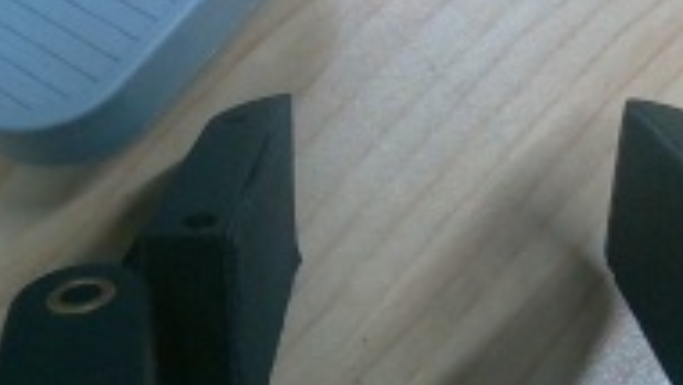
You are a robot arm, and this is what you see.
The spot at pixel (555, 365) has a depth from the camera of 106 mm.
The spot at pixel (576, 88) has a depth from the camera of 121 mm.
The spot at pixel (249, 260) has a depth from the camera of 75 mm.
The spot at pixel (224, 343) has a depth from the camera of 72 mm.
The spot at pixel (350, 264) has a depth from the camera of 110 mm.
